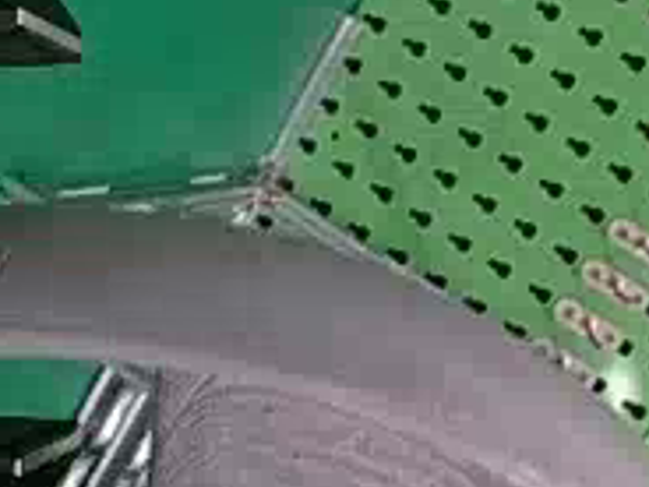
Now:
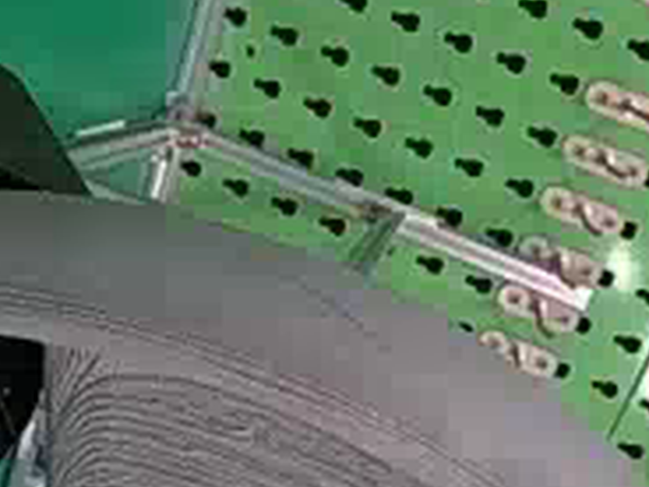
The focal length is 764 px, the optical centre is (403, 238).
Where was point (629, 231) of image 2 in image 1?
[626, 348]
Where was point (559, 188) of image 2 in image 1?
[572, 301]
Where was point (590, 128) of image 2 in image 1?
[607, 256]
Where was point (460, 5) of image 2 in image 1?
[517, 133]
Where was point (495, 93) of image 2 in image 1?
[533, 211]
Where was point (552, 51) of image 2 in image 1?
[587, 186]
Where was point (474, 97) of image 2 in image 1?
[514, 211]
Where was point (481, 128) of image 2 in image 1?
[515, 238]
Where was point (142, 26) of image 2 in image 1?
[258, 103]
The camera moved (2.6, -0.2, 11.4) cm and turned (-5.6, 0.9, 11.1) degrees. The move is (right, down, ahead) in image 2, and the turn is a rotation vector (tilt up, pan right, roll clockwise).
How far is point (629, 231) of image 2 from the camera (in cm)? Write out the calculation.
In image 1: (626, 348)
Lens distortion: small
Corrected for the turn = (626, 348) rotated by (5.6, -0.9, -11.1) degrees = (621, 230)
Disparity in x = 621 − 629 = -8 px, too small to triangulate
Estimated depth ≈ 69.7 cm
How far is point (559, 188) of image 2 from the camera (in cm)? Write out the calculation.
In image 1: (572, 301)
Lens distortion: small
Corrected for the turn = (572, 301) rotated by (5.6, -0.9, -11.1) degrees = (561, 194)
Disparity in y = 194 − 188 = 6 px, too small to triangulate
Estimated depth ≈ 68.8 cm
